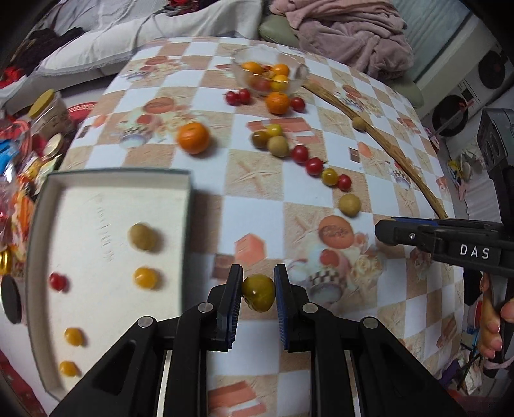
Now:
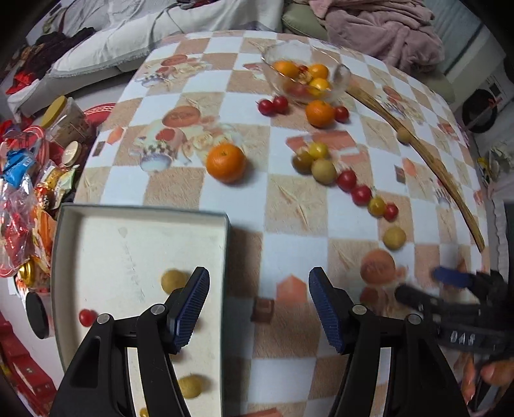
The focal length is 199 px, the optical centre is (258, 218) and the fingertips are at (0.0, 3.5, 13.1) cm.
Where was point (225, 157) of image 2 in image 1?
[192, 132]
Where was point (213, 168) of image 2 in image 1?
[181, 141]
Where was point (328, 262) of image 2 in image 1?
[284, 222]
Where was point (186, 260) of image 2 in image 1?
[152, 219]
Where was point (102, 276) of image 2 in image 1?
[76, 240]
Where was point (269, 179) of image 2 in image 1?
[230, 153]
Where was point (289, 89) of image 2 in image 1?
[253, 84]
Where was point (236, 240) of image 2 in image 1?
[199, 202]
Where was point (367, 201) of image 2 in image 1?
[319, 172]
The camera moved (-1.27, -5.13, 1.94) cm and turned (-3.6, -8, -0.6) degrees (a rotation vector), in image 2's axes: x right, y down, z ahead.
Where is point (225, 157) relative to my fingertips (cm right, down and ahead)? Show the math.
In image 1: (192, 132)
Lens distortion: too large to triangulate
Depth by eye ≈ 17.5 cm
Right of the camera ≈ -3.1 cm
Down from the camera ≈ -5.6 cm
From the fingertips = (right, down, depth) - fingertips = (-3.1, -5.6, 17.5) - (0.0, 3.5, 13.1) = (-3.1, -9.1, 4.4) cm
Between the fingers? no
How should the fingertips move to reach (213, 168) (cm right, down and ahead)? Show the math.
In image 1: (181, 141)
Lens distortion: too large to triangulate
Depth by eye ≈ 17.8 cm
Right of the camera ≈ -4.2 cm
Down from the camera ≈ -4.7 cm
From the fingertips = (right, down, depth) - fingertips = (-4.2, -4.7, 17.8) - (0.0, 3.5, 13.1) = (-4.2, -8.2, 4.7) cm
Between the fingers? no
